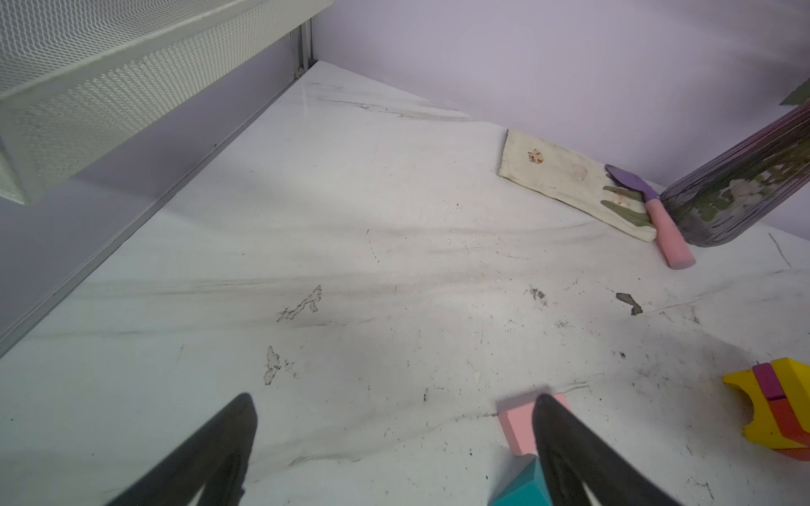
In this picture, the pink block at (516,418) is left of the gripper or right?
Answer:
right
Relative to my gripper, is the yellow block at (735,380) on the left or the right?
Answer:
right
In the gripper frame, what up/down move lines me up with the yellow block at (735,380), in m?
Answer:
0.160 down
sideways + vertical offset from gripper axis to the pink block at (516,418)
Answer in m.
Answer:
0.098 right, 0.131 down
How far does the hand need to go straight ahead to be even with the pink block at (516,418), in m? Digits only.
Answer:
0.087
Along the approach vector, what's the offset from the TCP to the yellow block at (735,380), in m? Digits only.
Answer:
0.143
